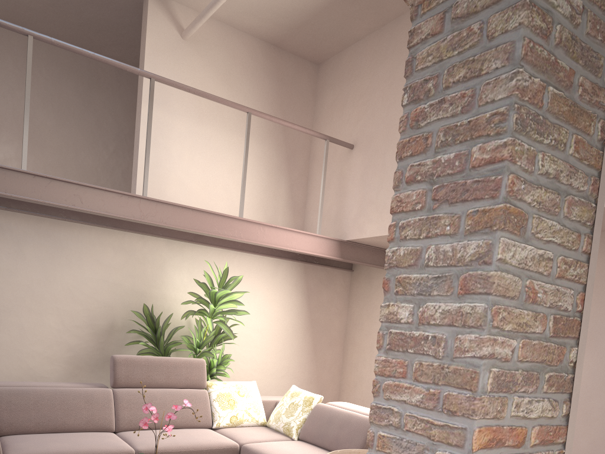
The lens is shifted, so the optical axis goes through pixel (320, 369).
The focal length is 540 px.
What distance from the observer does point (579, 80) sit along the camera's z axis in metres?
1.39

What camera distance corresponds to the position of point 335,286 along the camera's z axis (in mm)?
6446

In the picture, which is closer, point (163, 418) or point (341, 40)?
point (163, 418)

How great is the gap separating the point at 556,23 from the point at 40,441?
11.6ft

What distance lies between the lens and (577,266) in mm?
1484

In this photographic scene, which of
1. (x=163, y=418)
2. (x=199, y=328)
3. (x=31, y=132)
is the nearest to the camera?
(x=163, y=418)

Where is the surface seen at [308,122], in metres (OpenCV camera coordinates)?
(-0.14, -2.81, 6.08)

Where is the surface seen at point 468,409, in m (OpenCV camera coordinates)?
(0.37, 0.10, 1.33)

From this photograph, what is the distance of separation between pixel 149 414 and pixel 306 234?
7.68 ft

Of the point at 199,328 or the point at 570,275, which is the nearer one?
the point at 570,275

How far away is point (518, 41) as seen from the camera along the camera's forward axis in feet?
4.11

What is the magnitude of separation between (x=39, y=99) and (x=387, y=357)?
20.8 feet

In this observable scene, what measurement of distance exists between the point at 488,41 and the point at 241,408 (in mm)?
3659

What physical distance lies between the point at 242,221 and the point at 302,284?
1423 mm

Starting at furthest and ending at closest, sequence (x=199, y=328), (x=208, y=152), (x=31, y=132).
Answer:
(x=31, y=132), (x=208, y=152), (x=199, y=328)

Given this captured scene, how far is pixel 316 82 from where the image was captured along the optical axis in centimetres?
607

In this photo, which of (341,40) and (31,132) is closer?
(341,40)

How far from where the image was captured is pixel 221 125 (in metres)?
5.50

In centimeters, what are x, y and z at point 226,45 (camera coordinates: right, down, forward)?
(-95, -329, 543)

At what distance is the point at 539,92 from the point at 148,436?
11.2 feet

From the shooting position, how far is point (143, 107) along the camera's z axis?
16.5ft

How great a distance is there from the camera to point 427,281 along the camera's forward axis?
1454mm

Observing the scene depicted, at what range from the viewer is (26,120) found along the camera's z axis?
151 inches
